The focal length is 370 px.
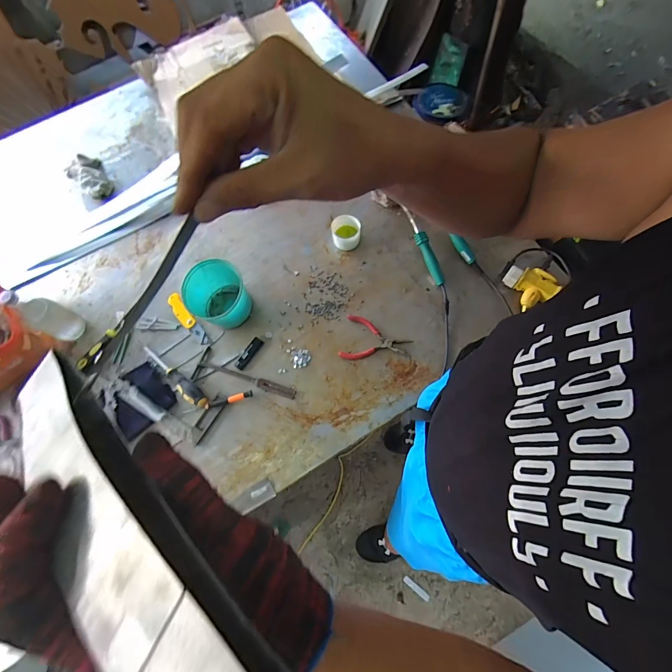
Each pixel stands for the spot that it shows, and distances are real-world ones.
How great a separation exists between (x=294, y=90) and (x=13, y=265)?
1123 mm

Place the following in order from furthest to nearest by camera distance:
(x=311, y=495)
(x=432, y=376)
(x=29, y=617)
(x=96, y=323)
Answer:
1. (x=311, y=495)
2. (x=96, y=323)
3. (x=432, y=376)
4. (x=29, y=617)

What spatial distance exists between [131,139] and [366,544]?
150.3 centimetres

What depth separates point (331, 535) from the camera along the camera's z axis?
138.7cm

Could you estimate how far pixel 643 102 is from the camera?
4.085 feet

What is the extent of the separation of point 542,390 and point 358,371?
0.517 m

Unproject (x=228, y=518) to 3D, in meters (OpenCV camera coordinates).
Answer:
(-0.053, 0.090, 0.188)

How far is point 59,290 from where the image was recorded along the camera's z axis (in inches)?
35.72

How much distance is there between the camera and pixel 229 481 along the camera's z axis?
2.442ft

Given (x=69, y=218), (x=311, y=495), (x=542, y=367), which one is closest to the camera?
(x=542, y=367)

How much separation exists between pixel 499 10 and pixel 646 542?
2130 millimetres

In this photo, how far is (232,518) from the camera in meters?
0.190

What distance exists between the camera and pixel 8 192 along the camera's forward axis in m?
1.008

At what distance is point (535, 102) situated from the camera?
1.958 meters

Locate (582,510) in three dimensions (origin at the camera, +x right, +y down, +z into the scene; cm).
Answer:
(15.3, 10.8, 22.8)

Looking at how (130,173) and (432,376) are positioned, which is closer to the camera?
(432,376)

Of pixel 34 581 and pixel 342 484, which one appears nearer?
pixel 34 581

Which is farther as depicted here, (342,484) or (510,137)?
(342,484)

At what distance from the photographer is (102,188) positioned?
95.3cm

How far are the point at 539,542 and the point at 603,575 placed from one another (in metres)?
0.057

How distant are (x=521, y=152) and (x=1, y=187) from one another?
50.27 inches

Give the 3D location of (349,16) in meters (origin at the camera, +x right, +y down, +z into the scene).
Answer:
(0.075, -1.717, 1.942)

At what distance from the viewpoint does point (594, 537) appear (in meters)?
0.217
